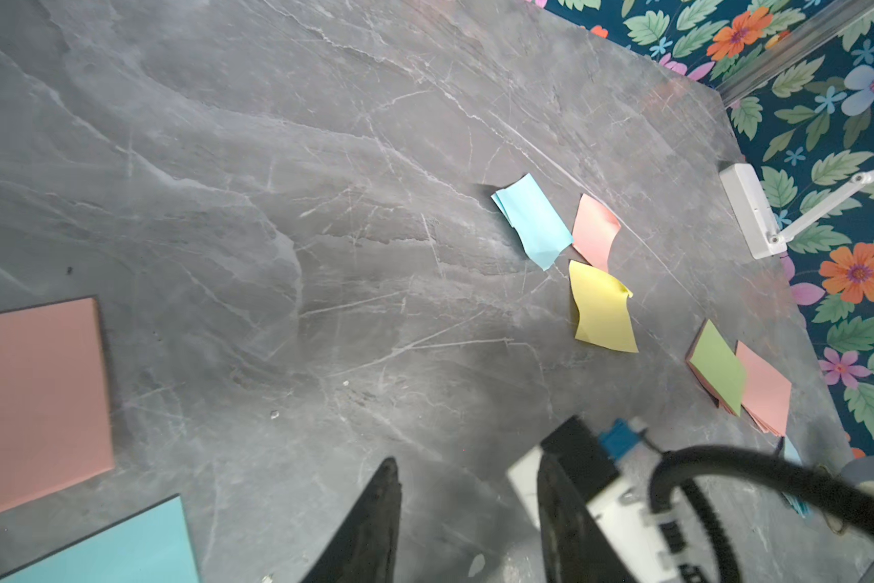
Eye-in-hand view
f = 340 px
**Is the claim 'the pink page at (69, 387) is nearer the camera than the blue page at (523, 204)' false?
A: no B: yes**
A

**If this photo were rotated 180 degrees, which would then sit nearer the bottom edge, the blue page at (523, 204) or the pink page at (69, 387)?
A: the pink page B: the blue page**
B

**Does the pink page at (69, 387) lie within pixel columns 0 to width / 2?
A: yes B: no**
A

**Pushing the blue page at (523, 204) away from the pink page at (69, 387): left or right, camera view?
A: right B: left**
A

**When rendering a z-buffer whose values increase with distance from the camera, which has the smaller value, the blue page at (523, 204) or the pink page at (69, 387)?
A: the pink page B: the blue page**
A

